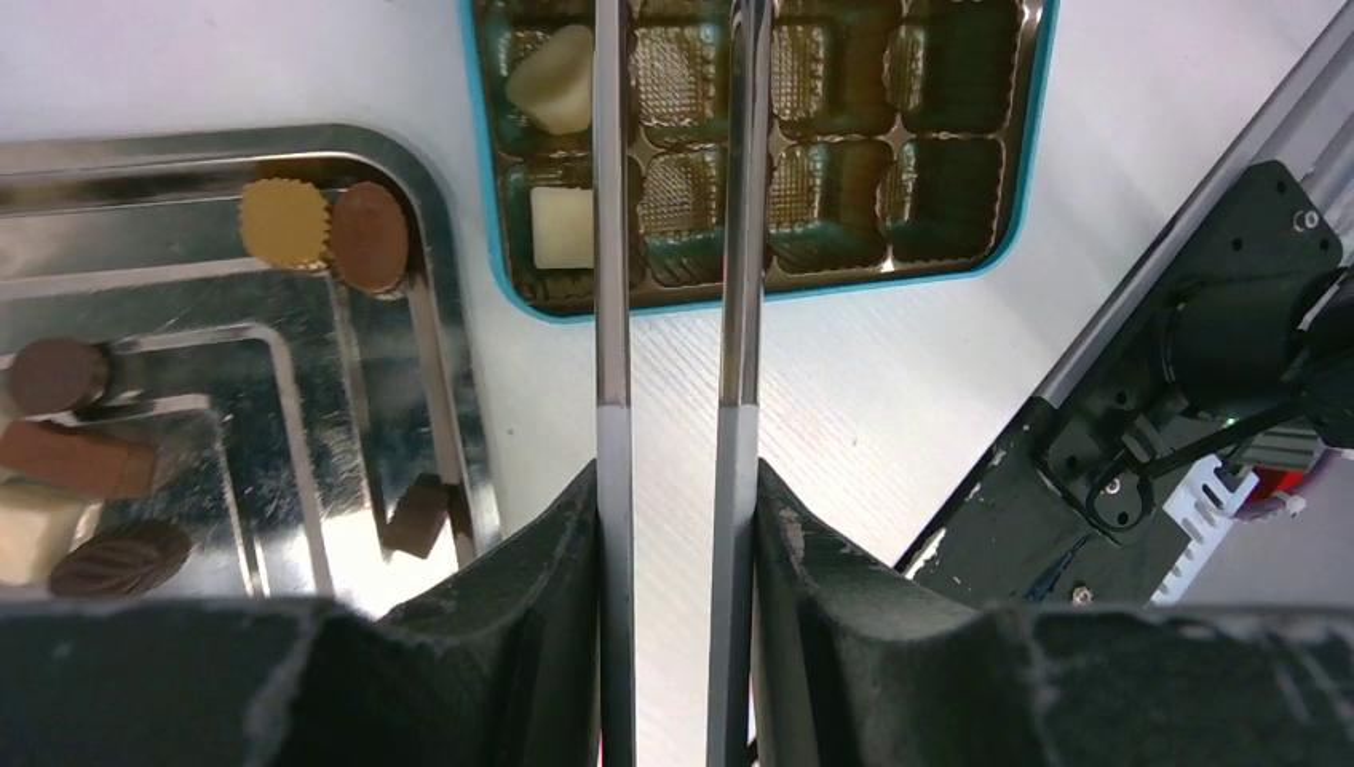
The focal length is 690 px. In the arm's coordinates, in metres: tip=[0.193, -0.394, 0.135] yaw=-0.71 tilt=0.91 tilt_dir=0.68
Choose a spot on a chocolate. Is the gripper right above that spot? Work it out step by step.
Chocolate: pixel (133, 555)
Going straight down, the gripper lands at: (609, 437)
Error right in the image ≈ -0.156 m
Error up in the image ≈ -0.034 m
Image right, in the arm's axes = (cos(yaw), sin(yaw)) = (cos(-0.71), sin(-0.71)) = (0.758, -0.652)
Image up, in the arm's axes = (-sin(yaw), cos(yaw)) = (0.652, 0.758)
Move = error right · image right + error up · image up = -0.156 · (0.758, -0.652) + (-0.034) · (0.652, 0.758) = (-0.140, 0.076) m
Goal = tip + move = (0.193, -0.394) + (-0.140, 0.076) = (0.053, -0.318) m
Length of the move = √((-0.140)² + 0.076²) = 0.159 m
Lined up (within 0.02 m)? 0.159 ≥ 0.02, so no
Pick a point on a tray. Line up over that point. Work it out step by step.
Tray: pixel (294, 384)
Going straight down, the gripper lands at: (609, 437)
Error right in the image ≈ -0.112 m
Error up in the image ≈ 0.021 m
Image right, in the arm's axes = (cos(yaw), sin(yaw)) = (cos(-0.71), sin(-0.71)) = (0.758, -0.652)
Image up, in the arm's axes = (-sin(yaw), cos(yaw)) = (0.652, 0.758)
Move = error right · image right + error up · image up = -0.112 · (0.758, -0.652) + 0.021 · (0.652, 0.758) = (-0.071, 0.089) m
Goal = tip + move = (0.193, -0.394) + (-0.071, 0.089) = (0.122, -0.305) m
Length of the move = √((-0.071)² + 0.089²) = 0.114 m
Lined up already (within 0.02 m)? 0.114 ≥ 0.02, so no
